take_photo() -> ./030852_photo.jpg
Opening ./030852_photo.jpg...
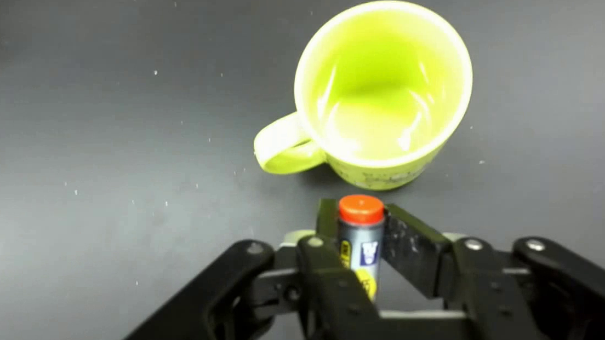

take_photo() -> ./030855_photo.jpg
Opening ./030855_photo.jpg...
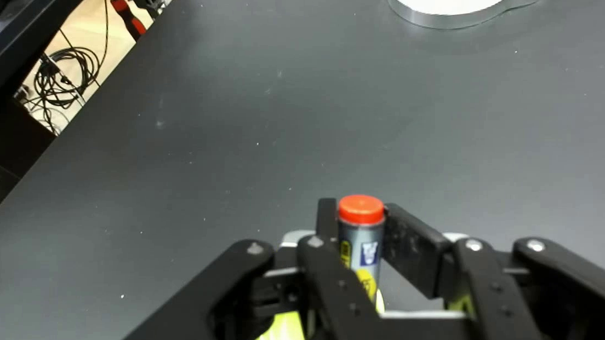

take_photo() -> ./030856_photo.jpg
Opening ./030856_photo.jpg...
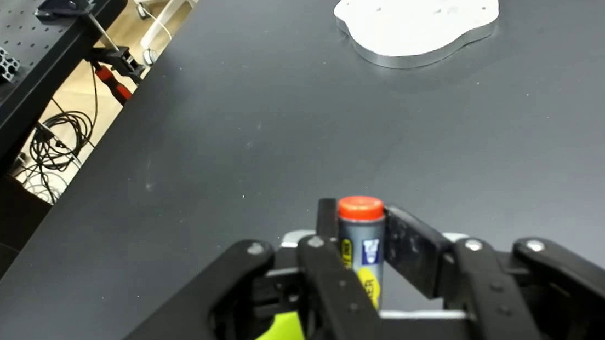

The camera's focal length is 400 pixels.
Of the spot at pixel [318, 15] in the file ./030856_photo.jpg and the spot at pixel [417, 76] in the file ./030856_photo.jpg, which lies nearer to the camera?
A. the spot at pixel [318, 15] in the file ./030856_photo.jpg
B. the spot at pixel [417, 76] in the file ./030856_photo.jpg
B
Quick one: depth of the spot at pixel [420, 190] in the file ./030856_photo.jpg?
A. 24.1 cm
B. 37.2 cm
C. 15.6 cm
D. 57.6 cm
B
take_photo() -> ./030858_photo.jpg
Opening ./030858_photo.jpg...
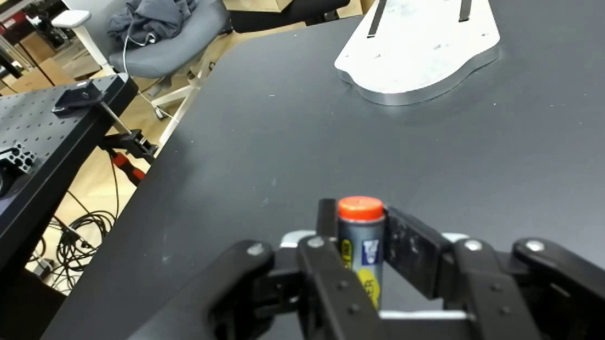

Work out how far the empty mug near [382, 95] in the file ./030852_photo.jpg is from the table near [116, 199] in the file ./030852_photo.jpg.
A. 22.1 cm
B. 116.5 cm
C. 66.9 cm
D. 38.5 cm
A
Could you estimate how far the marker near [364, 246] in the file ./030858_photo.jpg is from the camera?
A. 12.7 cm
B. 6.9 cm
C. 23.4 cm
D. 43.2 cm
A
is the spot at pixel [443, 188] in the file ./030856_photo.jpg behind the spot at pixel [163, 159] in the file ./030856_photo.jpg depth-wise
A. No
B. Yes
A
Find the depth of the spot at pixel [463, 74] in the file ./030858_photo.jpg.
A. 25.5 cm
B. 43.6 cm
B
